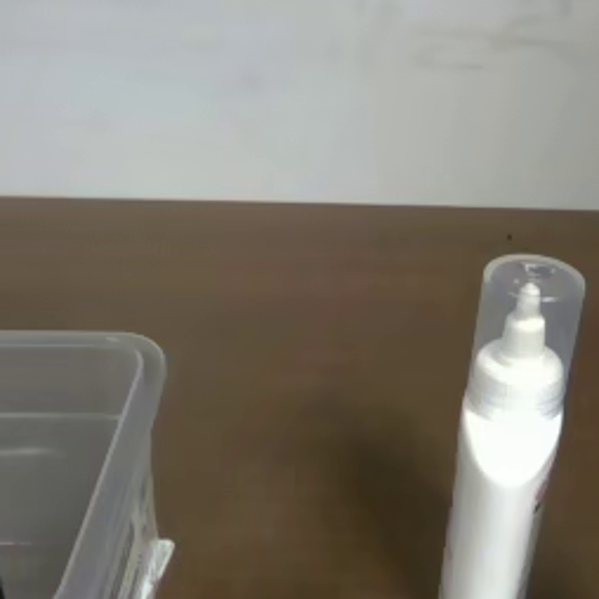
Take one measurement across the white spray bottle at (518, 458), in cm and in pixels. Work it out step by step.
Actual size: about 2.8 cm
Opposite edges: (459, 449), (552, 464)
Size in pixels = sqrt((552 - 459)^2 + (464 - 449)^2) = 94 px
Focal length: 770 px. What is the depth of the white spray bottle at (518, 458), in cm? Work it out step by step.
Distance from the camera = focal length * actual size / size in pixels = 770 * 2.8 / 94 = 22.9 cm
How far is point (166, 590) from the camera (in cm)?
29.5
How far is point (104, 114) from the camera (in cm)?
59.4
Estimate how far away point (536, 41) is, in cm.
56.3
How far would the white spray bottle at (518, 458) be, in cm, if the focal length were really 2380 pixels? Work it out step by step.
Distance from the camera = focal length * actual size / size in pixels = 2380 * 2.8 / 94 = 70.9 cm
